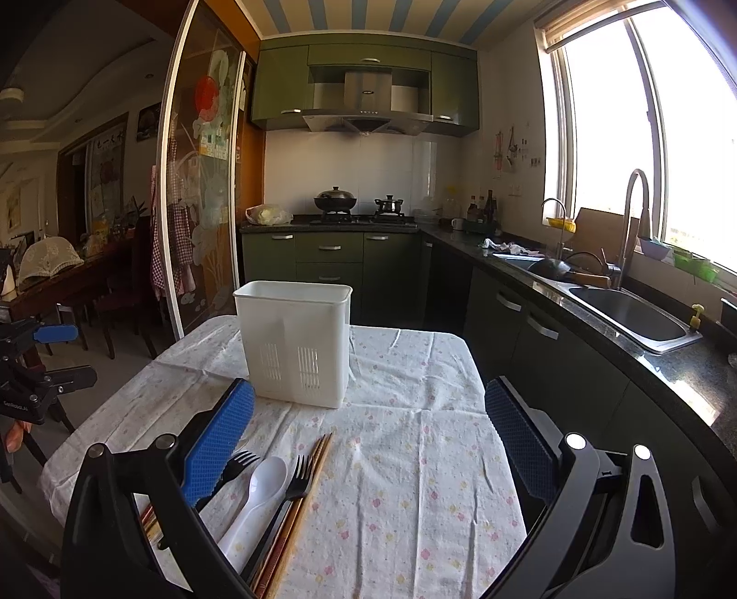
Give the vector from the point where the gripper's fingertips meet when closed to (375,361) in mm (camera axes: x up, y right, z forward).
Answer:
(-62, 15, 351)

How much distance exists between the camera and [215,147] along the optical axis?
132.3 cm

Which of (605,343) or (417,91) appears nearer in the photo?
(605,343)

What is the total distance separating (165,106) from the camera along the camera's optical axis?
742 mm

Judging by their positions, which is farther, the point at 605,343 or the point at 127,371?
the point at 127,371

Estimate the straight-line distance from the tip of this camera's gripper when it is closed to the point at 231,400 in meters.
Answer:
0.063

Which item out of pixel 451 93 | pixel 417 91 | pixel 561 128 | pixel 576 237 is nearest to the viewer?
pixel 576 237

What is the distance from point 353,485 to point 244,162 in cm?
217.6

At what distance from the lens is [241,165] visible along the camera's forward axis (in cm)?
175.1

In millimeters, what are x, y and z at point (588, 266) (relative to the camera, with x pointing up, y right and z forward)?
(151, 891, 873)

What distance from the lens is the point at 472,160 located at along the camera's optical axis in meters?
2.030

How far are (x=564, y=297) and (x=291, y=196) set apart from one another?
222.0 centimetres

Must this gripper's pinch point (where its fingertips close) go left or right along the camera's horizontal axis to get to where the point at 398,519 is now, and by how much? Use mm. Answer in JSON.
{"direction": "right", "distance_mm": 30}

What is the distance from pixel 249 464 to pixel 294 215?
2.292 meters

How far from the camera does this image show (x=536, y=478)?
2.43 inches

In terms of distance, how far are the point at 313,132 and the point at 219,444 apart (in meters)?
2.543

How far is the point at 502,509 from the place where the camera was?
0.208m

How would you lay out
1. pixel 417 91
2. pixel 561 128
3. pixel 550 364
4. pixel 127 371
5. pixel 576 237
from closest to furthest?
pixel 550 364 < pixel 576 237 < pixel 561 128 < pixel 127 371 < pixel 417 91

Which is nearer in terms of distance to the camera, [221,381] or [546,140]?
[221,381]

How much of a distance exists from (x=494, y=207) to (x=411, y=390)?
1.782 meters

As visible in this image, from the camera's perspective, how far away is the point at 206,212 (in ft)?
4.467

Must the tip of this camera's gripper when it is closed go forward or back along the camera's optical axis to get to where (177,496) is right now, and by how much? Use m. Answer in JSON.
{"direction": "back", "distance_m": 0.085}

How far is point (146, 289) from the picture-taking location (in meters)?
1.404

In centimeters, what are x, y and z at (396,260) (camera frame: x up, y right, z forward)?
(30.5, 21.2, 196.2)

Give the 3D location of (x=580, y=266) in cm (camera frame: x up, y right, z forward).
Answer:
(15.6, 88.5, 91.8)

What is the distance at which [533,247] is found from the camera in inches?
52.17

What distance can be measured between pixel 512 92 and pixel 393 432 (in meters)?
2.085
